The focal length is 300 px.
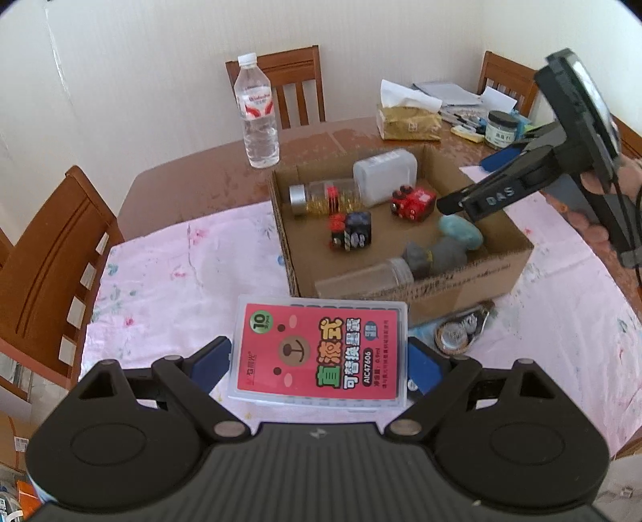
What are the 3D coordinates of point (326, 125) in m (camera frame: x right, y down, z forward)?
(0.022, -0.344, 0.657)

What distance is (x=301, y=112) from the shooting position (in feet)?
3.803

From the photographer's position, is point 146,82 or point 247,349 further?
point 146,82

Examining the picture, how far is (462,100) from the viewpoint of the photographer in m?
1.037

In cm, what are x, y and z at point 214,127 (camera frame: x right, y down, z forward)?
(-46.0, -63.5, 117.5)

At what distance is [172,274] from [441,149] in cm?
54.7

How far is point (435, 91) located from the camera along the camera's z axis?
111.4 cm

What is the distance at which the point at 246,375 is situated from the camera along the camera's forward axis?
0.436 feet

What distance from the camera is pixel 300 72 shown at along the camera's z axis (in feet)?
3.406

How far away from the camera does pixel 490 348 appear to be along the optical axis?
10.48 inches

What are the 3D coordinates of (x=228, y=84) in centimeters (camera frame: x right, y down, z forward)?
(-37.9, -78.4, 105.3)

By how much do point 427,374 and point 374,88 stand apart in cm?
144.8

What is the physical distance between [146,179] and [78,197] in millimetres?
187

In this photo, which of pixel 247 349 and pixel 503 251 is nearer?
pixel 247 349

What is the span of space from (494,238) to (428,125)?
0.350 meters

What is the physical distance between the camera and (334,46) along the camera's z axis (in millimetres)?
1031

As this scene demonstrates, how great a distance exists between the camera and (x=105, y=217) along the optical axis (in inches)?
19.70

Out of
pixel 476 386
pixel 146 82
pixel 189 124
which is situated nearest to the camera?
pixel 476 386

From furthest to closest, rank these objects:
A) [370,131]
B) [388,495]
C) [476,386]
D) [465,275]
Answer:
[370,131] > [465,275] > [476,386] > [388,495]

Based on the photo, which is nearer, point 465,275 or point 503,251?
point 465,275

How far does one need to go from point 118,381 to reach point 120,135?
4.705 feet

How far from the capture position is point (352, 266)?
1.114 ft

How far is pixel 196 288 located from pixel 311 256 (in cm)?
14.9
